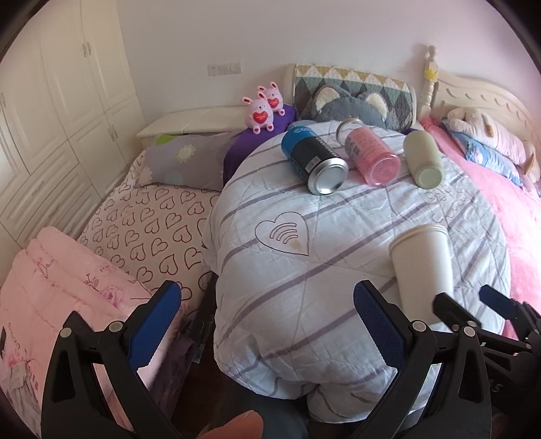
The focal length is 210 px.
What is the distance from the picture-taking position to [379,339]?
0.075 meters

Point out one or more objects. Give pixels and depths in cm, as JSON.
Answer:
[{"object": "blue-and-black metal can", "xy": [313, 162], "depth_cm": 26.8}, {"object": "pale green cylindrical bottle", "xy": [423, 159], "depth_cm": 27.5}, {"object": "pink translucent plastic jar", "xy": [372, 157], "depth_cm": 27.6}]

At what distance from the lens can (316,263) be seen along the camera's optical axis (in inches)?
8.84

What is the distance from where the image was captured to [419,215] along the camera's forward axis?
0.260 metres

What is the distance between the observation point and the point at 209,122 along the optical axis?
1.203m

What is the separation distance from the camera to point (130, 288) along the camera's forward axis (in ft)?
1.658

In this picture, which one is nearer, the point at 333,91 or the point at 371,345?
the point at 371,345

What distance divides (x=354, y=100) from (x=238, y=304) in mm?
1016

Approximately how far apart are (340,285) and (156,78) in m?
1.962

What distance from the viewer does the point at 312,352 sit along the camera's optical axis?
0.169m

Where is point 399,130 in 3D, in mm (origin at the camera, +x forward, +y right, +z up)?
(877, 720, 498)

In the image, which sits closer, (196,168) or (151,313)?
(151,313)

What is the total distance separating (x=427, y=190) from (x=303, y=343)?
0.336 metres

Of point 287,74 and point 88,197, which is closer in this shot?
point 287,74

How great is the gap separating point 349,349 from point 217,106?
167.4 cm

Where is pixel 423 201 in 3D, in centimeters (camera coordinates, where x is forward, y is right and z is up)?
(27.9, 26.6, 3.5)

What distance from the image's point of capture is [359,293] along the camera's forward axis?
10.5 centimetres

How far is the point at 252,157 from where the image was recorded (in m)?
0.388
